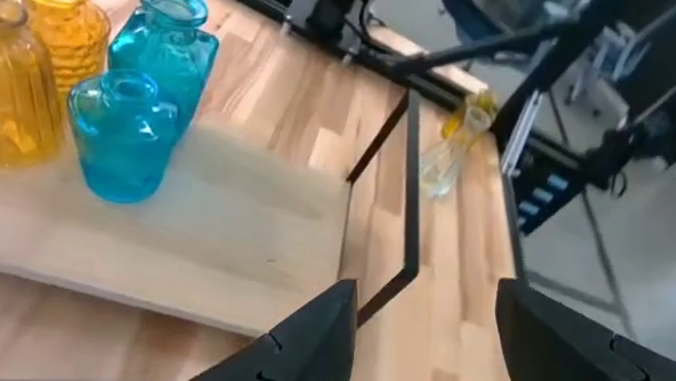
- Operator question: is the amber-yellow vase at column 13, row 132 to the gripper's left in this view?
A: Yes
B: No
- A: Yes
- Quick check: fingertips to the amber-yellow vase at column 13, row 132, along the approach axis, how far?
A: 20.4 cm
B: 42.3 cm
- A: 20.4 cm
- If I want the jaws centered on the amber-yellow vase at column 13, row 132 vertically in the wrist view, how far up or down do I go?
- up 1.4 cm
